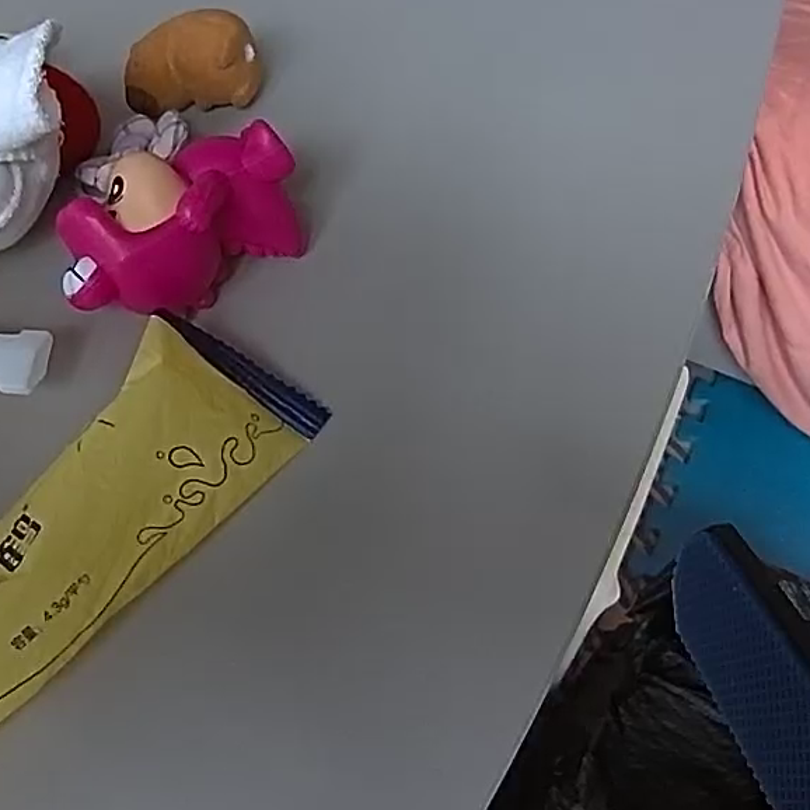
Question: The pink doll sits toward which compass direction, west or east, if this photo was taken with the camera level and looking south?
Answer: East

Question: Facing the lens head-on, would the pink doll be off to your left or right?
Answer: Right

